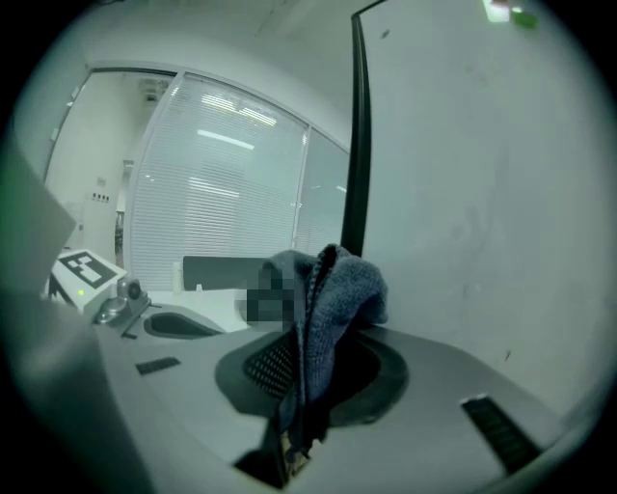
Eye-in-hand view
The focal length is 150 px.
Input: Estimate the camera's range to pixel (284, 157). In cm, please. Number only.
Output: 118.1
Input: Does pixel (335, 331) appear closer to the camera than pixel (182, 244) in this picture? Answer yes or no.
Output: Yes.
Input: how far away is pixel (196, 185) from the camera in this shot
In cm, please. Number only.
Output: 78.9
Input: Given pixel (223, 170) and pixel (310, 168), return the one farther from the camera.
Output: pixel (310, 168)
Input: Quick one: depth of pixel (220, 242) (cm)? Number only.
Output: 94.9
